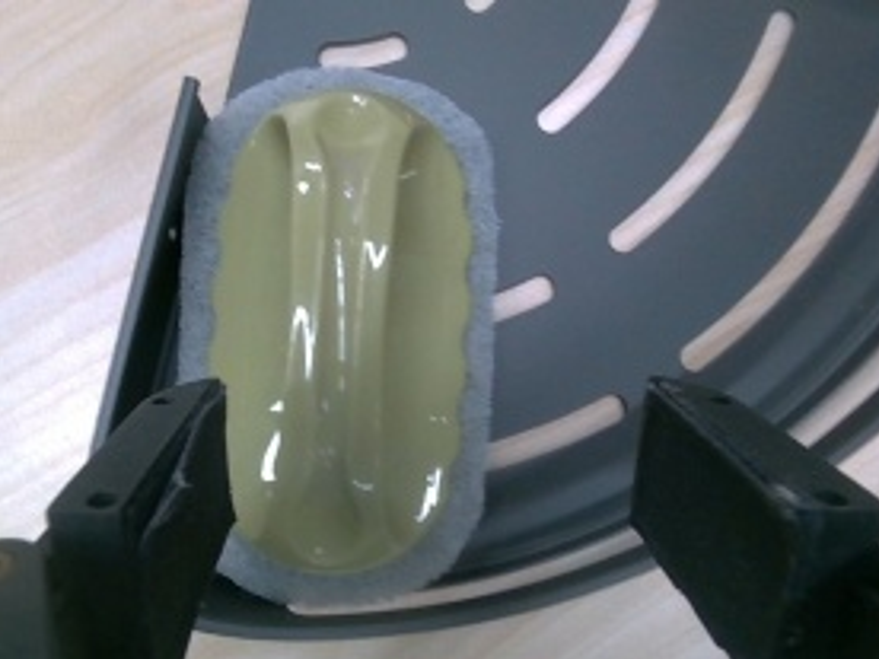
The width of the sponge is eight centimetres.
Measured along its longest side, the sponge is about thirteen centimetres.
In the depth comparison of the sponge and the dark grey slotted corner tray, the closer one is the sponge.
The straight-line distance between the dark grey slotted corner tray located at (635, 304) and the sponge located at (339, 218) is ten centimetres.
